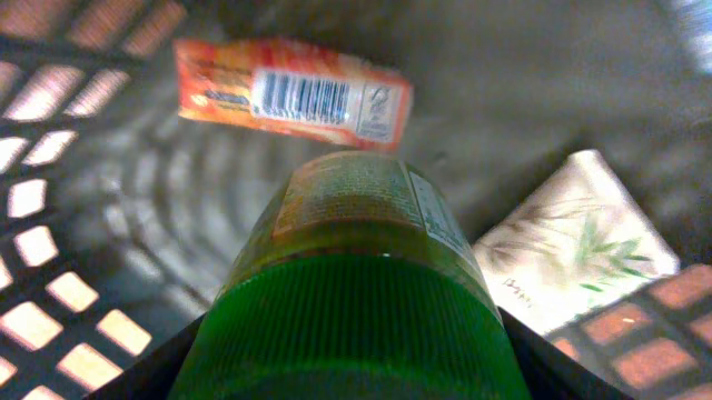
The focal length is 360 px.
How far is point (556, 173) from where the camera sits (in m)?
0.172

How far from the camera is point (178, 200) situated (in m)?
0.185

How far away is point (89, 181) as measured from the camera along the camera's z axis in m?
0.178

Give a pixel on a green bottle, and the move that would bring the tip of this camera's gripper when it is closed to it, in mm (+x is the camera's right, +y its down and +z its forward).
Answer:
[356,277], offset (1, -20, -30)

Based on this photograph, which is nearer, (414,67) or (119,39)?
(119,39)

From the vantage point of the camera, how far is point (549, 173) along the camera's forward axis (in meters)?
0.175

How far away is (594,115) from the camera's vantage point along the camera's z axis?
0.541 feet

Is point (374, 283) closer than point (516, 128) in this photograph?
Yes

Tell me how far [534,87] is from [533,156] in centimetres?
3.2

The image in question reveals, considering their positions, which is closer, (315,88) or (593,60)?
(315,88)

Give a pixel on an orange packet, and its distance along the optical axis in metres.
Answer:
(292,95), 0.111 metres

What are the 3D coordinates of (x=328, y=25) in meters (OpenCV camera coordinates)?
(-0.012, -0.075, 0.154)

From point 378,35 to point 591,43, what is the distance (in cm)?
9.2

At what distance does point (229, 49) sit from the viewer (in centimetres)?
11.4

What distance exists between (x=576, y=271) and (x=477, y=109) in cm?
8.9

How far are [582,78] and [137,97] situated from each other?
198 millimetres

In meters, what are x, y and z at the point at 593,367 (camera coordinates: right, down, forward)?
(0.114, 0.080, 0.172)

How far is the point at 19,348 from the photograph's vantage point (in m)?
0.152

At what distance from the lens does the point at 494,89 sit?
0.162 m
